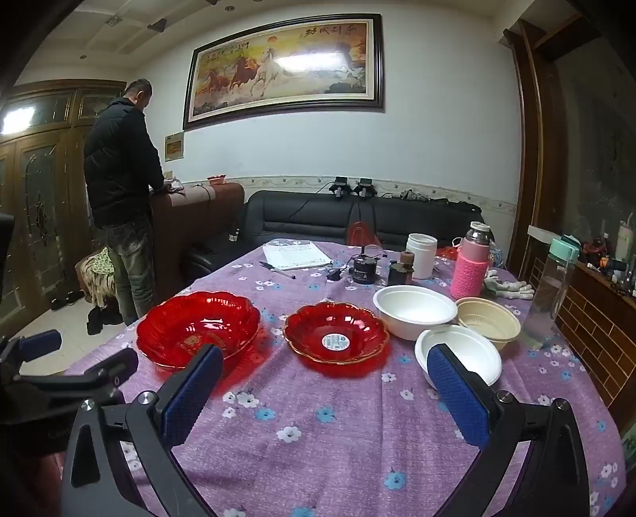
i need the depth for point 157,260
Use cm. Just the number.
120.8
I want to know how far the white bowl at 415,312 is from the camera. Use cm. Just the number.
45.2
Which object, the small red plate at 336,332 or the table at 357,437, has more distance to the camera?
small red plate
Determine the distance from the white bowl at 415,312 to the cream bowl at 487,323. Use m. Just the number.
0.165
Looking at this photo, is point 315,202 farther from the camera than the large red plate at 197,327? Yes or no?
Yes.
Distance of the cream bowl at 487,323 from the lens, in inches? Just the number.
16.5
